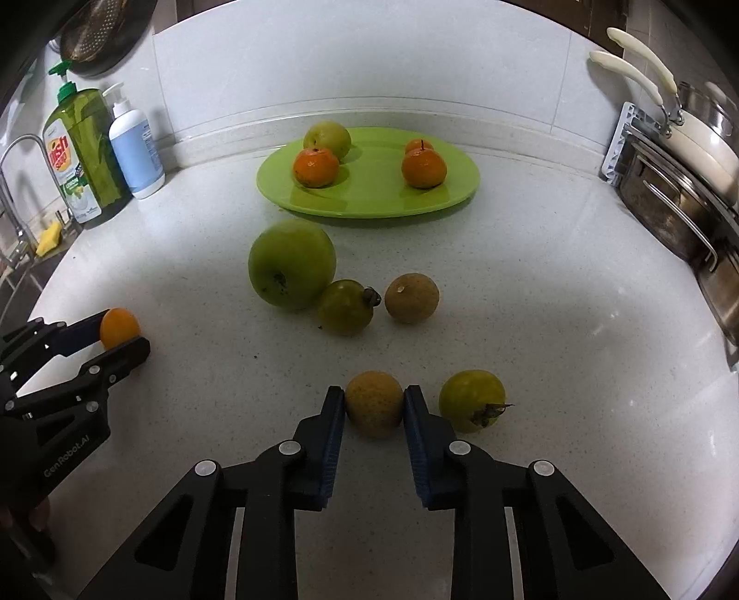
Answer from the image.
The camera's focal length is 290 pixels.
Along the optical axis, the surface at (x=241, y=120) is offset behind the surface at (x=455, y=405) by 0.191 meters.
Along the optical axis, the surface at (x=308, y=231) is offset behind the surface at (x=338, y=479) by 0.029 meters.
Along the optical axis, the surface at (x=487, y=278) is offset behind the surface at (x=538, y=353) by 0.035 meters.
